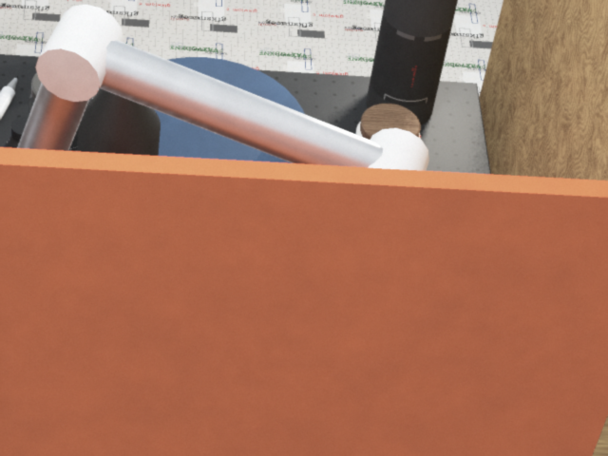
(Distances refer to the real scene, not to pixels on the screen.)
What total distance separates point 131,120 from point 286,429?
1.250 ft

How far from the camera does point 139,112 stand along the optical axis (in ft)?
6.281

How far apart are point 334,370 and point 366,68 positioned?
170.7 cm

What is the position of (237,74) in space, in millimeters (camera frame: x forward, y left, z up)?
(2353, 85, 199)

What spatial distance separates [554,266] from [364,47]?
1826 mm

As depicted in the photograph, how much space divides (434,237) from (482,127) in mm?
810

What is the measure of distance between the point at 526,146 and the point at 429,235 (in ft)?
2.042

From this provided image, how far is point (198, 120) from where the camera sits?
1715 mm

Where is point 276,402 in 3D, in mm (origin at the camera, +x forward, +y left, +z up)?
(1727, 26, -166)

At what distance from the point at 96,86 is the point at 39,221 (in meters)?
0.194

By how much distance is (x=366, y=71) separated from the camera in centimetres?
334.1

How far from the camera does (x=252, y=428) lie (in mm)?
1756

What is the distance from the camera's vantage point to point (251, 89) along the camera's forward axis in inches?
92.14

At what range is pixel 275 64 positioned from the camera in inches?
130.96

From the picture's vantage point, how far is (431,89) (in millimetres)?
2307

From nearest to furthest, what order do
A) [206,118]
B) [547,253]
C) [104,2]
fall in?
[547,253]
[206,118]
[104,2]

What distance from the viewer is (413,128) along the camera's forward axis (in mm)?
2178

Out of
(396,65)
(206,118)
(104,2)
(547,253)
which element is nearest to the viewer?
(547,253)

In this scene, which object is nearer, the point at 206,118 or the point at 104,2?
the point at 206,118

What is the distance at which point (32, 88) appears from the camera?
212.2 centimetres

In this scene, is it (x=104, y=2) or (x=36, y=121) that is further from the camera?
(x=104, y=2)

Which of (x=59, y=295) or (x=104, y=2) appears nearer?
(x=59, y=295)

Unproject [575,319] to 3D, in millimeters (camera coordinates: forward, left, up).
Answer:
(1656, -247, -83)
